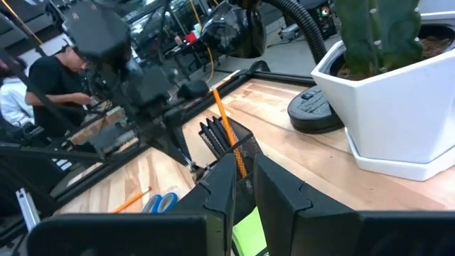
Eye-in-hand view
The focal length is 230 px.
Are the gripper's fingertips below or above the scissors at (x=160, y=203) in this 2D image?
above
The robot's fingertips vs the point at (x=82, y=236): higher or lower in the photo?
higher
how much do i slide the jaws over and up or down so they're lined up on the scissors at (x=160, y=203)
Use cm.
13.5 to the left; 23.1 down
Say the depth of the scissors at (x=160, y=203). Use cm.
43.2
